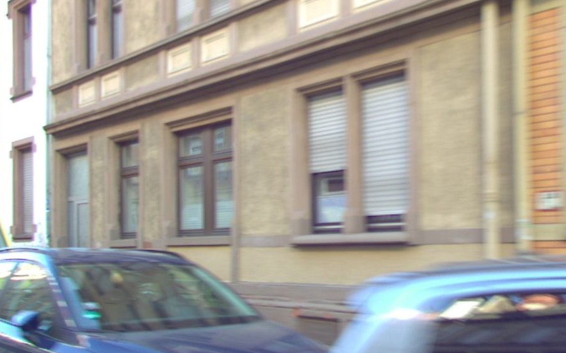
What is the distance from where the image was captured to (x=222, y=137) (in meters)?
11.0

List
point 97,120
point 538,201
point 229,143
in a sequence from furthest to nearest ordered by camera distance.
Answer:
point 97,120
point 229,143
point 538,201

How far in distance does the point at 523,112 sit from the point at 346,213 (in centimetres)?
301

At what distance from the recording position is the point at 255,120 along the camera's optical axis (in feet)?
30.9

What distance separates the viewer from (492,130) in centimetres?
629

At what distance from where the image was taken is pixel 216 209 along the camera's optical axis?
1046cm

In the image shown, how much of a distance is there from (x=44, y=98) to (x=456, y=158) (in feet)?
36.8

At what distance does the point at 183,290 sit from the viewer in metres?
4.60

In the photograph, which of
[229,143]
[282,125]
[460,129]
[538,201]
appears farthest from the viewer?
[229,143]

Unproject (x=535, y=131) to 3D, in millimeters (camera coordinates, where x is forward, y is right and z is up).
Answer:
(6044, 2498, 445)

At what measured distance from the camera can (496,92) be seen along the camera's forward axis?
636 cm

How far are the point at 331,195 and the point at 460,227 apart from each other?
2.35 meters

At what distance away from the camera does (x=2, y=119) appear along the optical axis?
675 inches

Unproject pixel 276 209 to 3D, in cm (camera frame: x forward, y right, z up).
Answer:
(898, -8, -45)

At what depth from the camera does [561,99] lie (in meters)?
5.84

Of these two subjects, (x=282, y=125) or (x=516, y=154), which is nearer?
(x=516, y=154)

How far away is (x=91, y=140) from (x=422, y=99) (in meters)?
8.15

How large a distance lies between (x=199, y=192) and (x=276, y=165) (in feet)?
9.26

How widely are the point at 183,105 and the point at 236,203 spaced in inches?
70.3

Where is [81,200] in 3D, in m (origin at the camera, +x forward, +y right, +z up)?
(13.91, -4.15, -0.52)

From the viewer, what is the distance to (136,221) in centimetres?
1301

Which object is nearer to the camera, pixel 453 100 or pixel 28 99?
pixel 453 100
